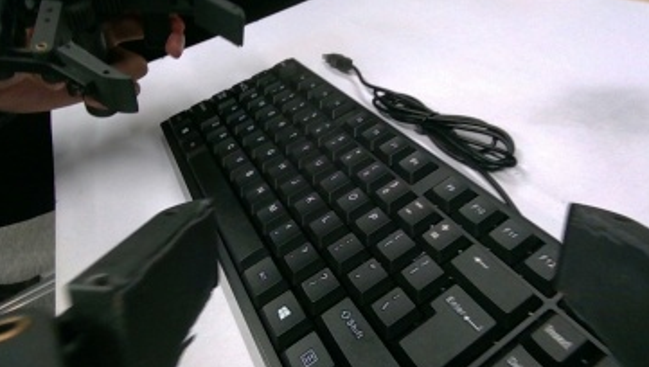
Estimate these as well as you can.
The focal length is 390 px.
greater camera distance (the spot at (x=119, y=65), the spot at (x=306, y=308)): the spot at (x=119, y=65)
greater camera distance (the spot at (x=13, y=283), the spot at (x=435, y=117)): the spot at (x=13, y=283)
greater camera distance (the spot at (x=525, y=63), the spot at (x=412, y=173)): the spot at (x=525, y=63)
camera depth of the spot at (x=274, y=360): 158mm
